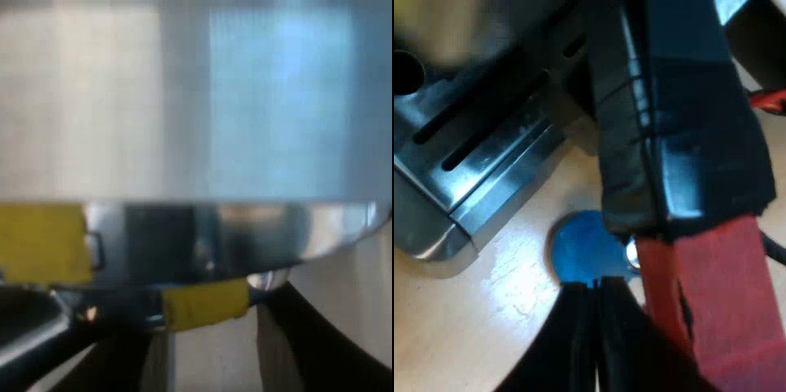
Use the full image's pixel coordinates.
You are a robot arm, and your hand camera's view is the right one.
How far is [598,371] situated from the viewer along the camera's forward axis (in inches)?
4.25

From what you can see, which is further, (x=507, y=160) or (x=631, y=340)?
(x=507, y=160)

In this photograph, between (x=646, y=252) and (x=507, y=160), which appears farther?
(x=507, y=160)

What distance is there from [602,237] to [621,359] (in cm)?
18.0

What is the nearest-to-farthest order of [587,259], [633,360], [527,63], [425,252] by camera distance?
[633,360] → [425,252] → [527,63] → [587,259]

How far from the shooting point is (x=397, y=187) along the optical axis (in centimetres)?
19.8

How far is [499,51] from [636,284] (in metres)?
0.153

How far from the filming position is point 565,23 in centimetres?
23.7

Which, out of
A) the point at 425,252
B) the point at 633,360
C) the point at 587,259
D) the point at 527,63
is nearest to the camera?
the point at 633,360

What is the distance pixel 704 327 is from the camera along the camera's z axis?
0.276 ft

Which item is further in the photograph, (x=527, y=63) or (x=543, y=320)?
(x=543, y=320)

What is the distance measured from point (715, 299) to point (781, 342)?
1.7 cm

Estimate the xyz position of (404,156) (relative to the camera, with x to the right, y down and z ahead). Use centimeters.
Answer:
(-7.5, -1.6, 20.0)

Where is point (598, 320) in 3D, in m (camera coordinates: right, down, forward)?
(0.002, 0.025, 0.100)

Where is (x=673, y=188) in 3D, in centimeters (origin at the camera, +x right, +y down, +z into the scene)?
(1.5, -0.1, 8.9)

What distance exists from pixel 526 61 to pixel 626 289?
150mm

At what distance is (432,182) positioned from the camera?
0.203m

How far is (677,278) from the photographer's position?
0.276ft

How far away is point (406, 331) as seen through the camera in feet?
0.798

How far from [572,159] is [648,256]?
0.204 meters

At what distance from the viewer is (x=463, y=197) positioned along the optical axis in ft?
0.681

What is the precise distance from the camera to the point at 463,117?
0.213 metres

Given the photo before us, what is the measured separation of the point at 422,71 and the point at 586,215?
0.113 metres
